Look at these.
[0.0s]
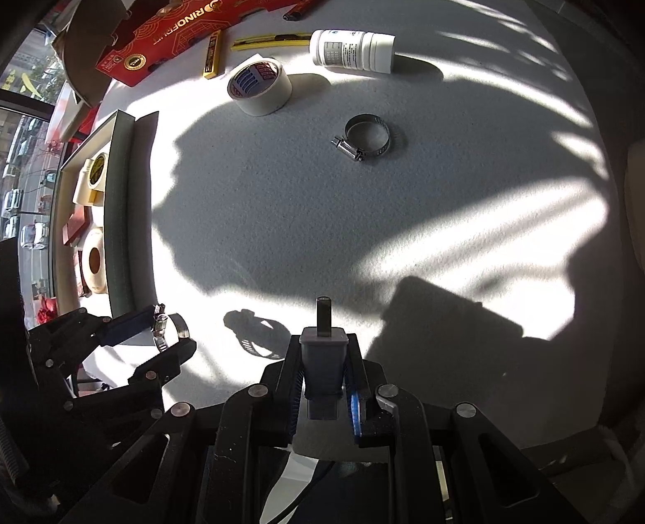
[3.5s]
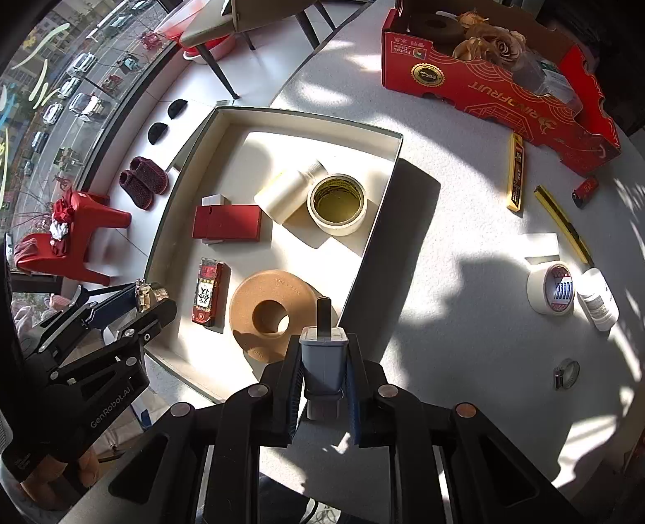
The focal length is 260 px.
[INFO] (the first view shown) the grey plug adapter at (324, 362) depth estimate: 9.9 centimeters
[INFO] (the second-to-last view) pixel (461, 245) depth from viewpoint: 17.3 centimeters
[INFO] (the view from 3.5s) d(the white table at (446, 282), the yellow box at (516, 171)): 15.0 centimeters
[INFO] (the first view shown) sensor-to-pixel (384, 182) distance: 18.4 centimeters
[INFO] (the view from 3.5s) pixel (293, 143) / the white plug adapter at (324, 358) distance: 22.3 centimeters
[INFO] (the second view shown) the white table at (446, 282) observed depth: 21.3 centimeters
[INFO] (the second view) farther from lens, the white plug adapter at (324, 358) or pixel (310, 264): pixel (310, 264)
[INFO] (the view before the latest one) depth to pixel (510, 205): 16.4 centimeters
